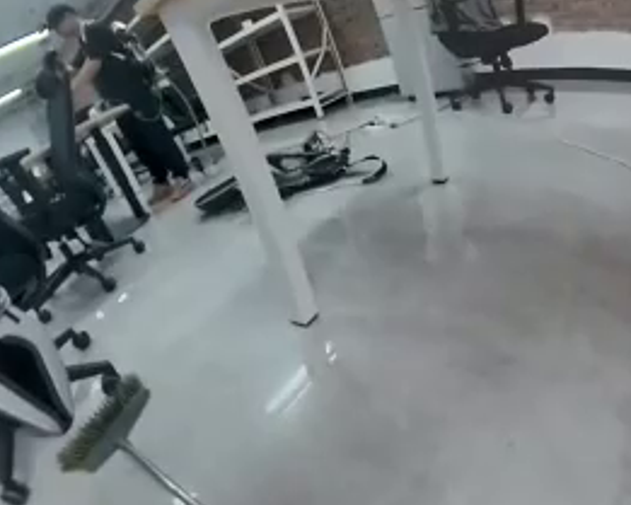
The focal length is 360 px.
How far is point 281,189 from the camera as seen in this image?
1736 mm

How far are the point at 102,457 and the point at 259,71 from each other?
3866 millimetres

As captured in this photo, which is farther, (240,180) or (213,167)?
(213,167)

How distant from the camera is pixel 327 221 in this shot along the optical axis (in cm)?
139.7

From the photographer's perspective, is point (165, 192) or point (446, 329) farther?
point (165, 192)

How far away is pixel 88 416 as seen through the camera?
70.4 centimetres

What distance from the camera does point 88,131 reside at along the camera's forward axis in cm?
184.7

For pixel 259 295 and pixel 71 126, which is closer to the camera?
pixel 259 295

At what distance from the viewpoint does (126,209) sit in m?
2.90

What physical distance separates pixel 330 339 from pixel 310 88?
308.5 centimetres

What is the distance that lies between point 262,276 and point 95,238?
58.14 inches

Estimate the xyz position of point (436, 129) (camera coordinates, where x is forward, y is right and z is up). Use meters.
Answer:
(1.382, 0.430, 0.432)

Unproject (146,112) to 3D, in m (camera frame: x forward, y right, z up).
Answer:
(2.332, -1.053, 1.003)

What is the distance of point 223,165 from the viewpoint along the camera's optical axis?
3067 mm

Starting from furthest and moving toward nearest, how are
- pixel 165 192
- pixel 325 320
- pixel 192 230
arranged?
pixel 165 192
pixel 192 230
pixel 325 320

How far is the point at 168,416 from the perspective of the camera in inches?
27.04

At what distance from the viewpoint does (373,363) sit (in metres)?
0.73

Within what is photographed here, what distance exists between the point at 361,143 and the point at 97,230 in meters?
1.65

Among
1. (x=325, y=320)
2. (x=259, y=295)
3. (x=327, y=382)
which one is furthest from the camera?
(x=259, y=295)

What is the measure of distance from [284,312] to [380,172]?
0.94 m

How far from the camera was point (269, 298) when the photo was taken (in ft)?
3.38

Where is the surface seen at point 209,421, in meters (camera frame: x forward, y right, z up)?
(0.658, -0.198, -0.335)

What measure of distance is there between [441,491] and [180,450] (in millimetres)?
465
